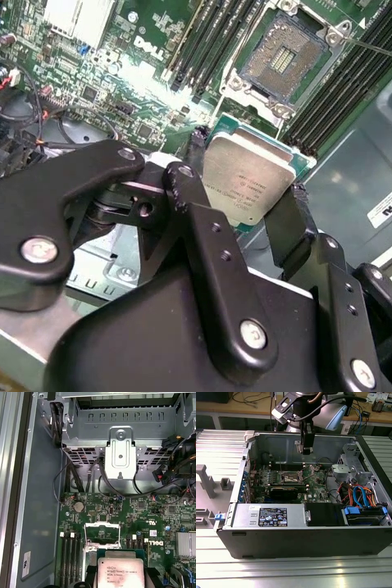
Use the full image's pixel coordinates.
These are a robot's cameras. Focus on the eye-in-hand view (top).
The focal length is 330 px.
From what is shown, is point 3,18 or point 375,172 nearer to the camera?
point 375,172

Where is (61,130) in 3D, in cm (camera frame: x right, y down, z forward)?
(-12.8, -6.2, 31.8)

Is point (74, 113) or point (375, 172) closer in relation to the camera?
point (375, 172)

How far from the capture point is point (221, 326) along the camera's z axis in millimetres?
63

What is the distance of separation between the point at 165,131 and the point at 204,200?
0.733ft

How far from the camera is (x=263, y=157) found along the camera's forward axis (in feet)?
0.455

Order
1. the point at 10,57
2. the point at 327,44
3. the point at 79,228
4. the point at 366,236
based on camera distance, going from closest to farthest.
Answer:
the point at 79,228, the point at 366,236, the point at 327,44, the point at 10,57

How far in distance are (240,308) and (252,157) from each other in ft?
0.275

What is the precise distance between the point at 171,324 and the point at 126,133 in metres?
0.276

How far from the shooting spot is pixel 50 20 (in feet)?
0.855

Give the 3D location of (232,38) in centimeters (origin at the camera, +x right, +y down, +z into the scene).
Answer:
(3.0, -12.8, 26.0)

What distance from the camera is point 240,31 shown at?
0.256 meters

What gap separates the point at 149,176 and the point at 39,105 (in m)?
0.234

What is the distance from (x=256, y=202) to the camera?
0.153 m

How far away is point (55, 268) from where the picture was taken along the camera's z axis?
62 mm

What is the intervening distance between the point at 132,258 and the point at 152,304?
0.242m

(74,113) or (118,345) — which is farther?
(74,113)

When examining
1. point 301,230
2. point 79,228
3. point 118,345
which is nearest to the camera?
point 118,345

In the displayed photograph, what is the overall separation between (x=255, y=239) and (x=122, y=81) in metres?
0.217

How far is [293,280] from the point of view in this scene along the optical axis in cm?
11.8

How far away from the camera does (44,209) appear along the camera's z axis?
73mm

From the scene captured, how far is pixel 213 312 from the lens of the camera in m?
0.066

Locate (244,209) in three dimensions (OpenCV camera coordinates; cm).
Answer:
(2.4, 0.7, 15.6)
